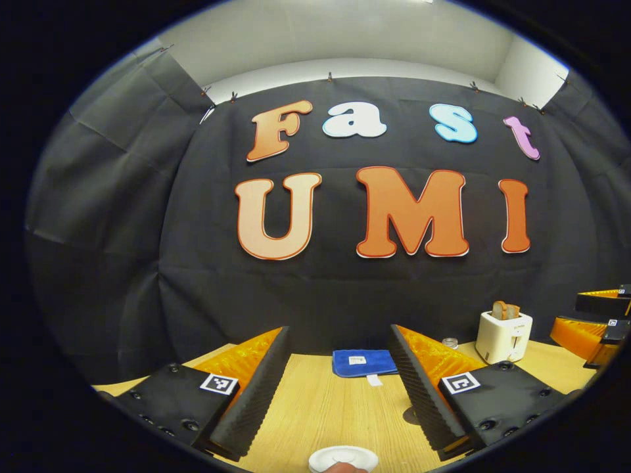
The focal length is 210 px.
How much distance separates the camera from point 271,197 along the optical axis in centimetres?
69.2

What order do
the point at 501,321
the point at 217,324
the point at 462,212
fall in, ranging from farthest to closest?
1. the point at 217,324
2. the point at 462,212
3. the point at 501,321

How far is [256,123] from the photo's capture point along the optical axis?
746 mm

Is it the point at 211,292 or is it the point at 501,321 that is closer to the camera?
the point at 501,321

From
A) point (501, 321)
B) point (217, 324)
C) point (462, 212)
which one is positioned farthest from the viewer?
point (217, 324)

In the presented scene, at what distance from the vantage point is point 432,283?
0.548 meters

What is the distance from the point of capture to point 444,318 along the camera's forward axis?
531 millimetres

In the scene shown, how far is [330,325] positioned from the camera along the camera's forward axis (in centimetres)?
61.1

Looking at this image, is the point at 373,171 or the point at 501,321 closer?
the point at 501,321

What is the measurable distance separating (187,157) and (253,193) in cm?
38.4

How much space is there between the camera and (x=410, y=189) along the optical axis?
58.5 centimetres

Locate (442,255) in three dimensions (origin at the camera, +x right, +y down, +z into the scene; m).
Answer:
(0.374, 0.065, 0.541)

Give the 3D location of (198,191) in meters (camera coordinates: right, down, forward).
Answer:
(-0.452, -0.195, 0.700)

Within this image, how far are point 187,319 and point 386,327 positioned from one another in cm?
71.2

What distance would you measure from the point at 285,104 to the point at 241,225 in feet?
1.979

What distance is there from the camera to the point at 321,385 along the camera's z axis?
0.424m

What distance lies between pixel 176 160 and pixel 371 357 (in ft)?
3.608

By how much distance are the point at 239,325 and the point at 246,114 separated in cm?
98.4

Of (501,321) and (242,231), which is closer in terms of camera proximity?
(501,321)

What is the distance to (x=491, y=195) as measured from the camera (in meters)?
0.512

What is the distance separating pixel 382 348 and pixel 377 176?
2.077 feet

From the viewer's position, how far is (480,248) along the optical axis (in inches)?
20.22

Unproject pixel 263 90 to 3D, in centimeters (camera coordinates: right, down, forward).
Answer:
(-27.4, -79.4, 76.2)
